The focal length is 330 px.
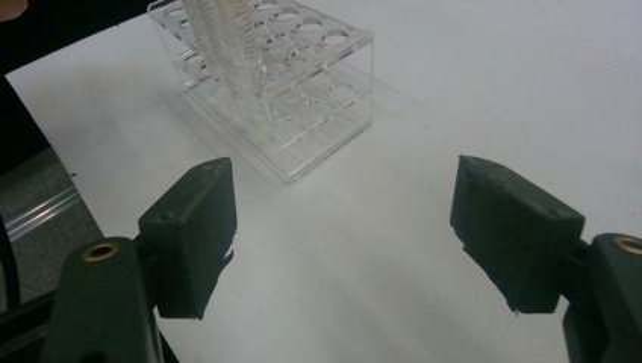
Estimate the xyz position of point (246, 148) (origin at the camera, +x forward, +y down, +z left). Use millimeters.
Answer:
(245, -24, 56)

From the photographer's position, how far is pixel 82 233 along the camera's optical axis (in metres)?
0.97

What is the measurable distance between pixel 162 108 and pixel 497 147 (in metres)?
0.27

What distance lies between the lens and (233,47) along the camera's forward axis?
0.18 metres

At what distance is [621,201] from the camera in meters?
0.19

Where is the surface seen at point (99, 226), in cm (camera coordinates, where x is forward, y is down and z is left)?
(21.3, 2.9, 14.4)

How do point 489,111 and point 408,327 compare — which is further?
point 489,111

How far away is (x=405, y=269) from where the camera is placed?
7.00 inches

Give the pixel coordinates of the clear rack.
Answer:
[303,83]

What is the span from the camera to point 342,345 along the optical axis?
0.16 meters

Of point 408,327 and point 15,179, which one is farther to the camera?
point 15,179

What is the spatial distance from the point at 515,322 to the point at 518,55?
0.23 meters

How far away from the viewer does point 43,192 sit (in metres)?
1.08

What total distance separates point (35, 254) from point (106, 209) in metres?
1.00

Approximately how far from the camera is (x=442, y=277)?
17.4 centimetres

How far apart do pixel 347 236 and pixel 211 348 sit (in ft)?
0.30

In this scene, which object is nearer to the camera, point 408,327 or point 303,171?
point 408,327

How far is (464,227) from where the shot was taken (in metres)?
0.10
